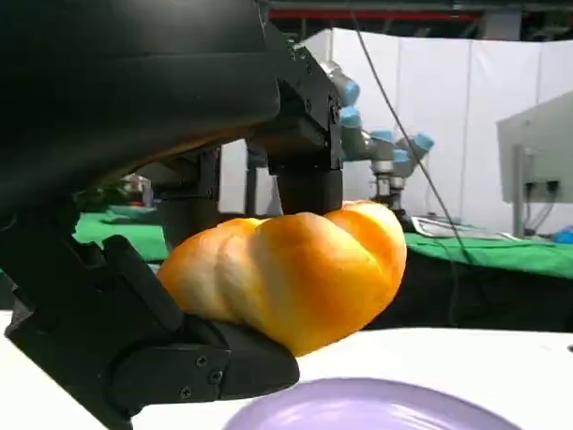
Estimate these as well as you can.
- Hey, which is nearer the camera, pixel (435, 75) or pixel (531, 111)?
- pixel (531, 111)
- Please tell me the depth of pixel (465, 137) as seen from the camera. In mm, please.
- 2019 millimetres
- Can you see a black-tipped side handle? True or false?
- false
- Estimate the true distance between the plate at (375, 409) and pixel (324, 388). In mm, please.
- 41 millimetres
